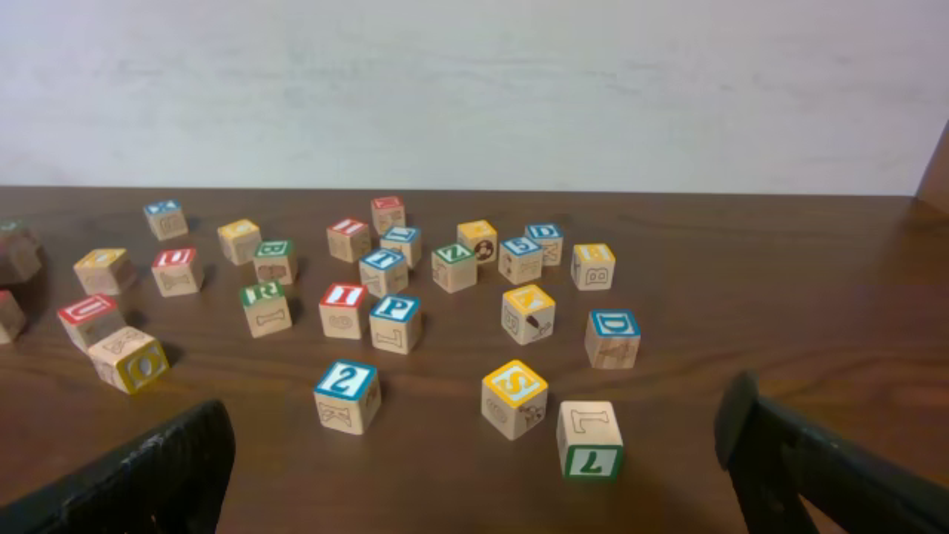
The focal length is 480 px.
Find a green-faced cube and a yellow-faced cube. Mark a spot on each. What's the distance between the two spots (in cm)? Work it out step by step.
Green-faced cube: at (587, 429), depth ≈ 25.8 cm
Yellow-faced cube: at (512, 386), depth ≈ 28.1 cm
Difference across the image ≈ 4.3 cm
Depth difference = 28.1 - 25.8 = 2.3 cm
Distance = √(difference across the image² + depth difference²) = √(4.3² + 2.3²) = 4.9 cm
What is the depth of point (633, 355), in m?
0.33
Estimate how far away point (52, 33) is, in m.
0.53
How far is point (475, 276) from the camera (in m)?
0.43
